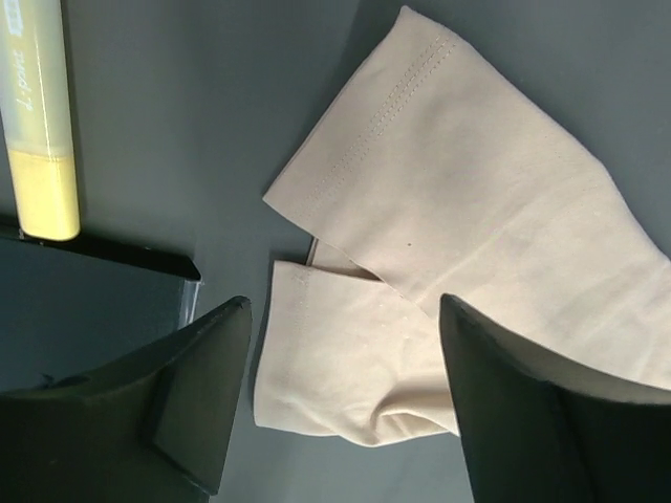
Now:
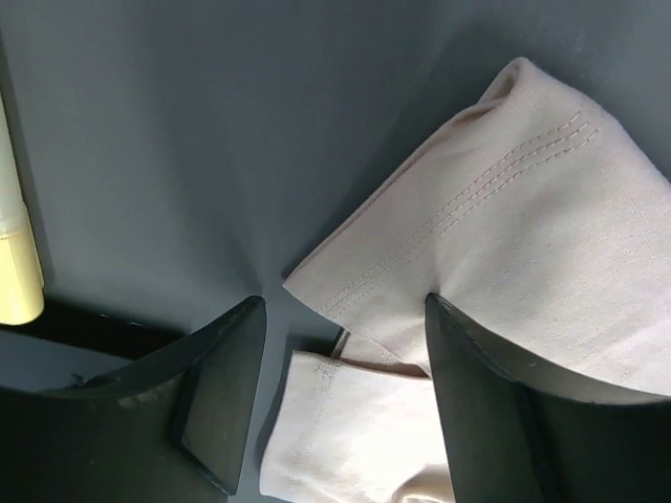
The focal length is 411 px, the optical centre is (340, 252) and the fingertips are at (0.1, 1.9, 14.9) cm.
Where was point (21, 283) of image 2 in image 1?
[64, 203]
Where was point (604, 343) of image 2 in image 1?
[502, 219]
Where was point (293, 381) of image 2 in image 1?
[276, 293]
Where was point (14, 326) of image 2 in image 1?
[56, 245]
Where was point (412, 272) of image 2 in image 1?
[357, 176]
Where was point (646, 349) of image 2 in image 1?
[533, 224]
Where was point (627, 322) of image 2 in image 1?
[514, 200]
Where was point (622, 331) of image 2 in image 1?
[513, 208]
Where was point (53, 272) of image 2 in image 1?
[86, 205]
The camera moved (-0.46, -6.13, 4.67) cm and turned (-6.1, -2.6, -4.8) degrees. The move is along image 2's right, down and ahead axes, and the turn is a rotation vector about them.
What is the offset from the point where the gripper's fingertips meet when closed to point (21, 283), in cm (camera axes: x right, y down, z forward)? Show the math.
Match in image 1: (64, 203)
Lens distortion: small
With the camera's turn undone = (64, 203) rotated by (6.1, 2.6, 4.8) degrees = (92, 138)
Shift in y = 138 - 283 = -145 px
Pixels from centre = 138 - 252 = -114 px
Depth = (focal length × move down - pixels from centre × move ahead) / shift = (411 × (-6.13) - (-114) × 4.67) / (-145) = (-2519.43 - (-532.38)) / (-145) = -1987.05 / (-145) = 13.7 cm
Right of the camera ≈ -10.8 cm
Down from the camera ≈ 1.1 cm
Offset = (right, down, depth) - fingertips = (-10.8, 1.1, 13.7) - (0.1, 1.9, 14.9) = (-10.9, -0.8, -1.2) cm
Would the fingertips close on that exact spot? no
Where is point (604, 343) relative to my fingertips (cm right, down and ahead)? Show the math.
Match in image 1: (502, 219)
Lens distortion: small
With the camera's turn undone = (502, 219) rotated by (6.1, 2.6, 4.8) degrees = (530, 188)
Shift in y = 188 - 343 = -155 px
Pixels from centre = 188 - 252 = -64 px
Depth = (focal length × move down - pixels from centre × move ahead) / shift = (411 × (-6.13) - (-64) × 4.67) / (-155) = (-2519.43 - (-298.88)) / (-155) = -2220.55 / (-155) = 14.3 cm
Right of the camera = (x - centre x) × depth / focal length = (604 - 340) × 14.3 / 411 = 9.2 cm
Down from the camera = (y - centre y) × depth / focal length = (343 - 252) × 14.3 / 411 = 3.2 cm
Offset = (right, down, depth) - fingertips = (9.2, 3.2, 14.3) - (0.1, 1.9, 14.9) = (9.1, 1.3, -0.6) cm
Would the fingertips close on that exact spot? no
